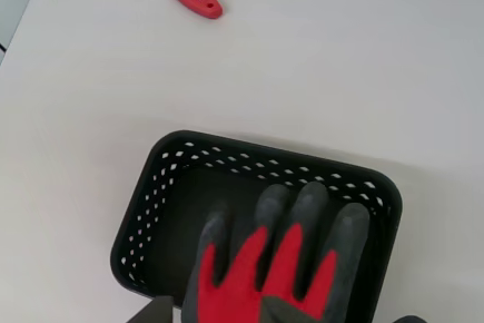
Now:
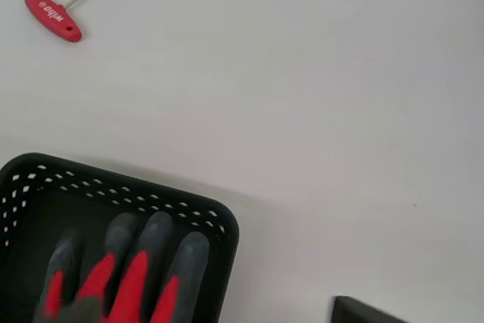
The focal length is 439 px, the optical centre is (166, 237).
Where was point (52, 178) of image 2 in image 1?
[199, 155]
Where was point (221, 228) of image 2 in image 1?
[379, 201]
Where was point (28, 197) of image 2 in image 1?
[175, 175]
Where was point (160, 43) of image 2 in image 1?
[305, 8]
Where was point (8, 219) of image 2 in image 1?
[157, 196]
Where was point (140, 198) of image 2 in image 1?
[288, 172]
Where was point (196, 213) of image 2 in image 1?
[350, 185]
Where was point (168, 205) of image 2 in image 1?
[319, 177]
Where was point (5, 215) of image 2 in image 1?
[155, 192]
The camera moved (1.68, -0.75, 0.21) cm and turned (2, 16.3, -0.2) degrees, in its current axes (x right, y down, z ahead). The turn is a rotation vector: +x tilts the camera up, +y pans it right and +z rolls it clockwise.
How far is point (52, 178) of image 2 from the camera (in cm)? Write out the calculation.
In image 1: (199, 155)
Lens distortion: small
Corrected for the turn = (199, 155) rotated by (-2, -16.3, 0.2) degrees = (73, 169)
Parallax in x = 73 - 52 = 21 px
Pixels from centre = 73 - 166 = -93 px
Depth = (focal length · move right - pixels from centre · move ahead) / parallax = (439 · 1.68 - (-93) · 0.21) / 21 = (737.52 - (-19.53)) / 21 = 757.05 / 21 = 36.0 cm
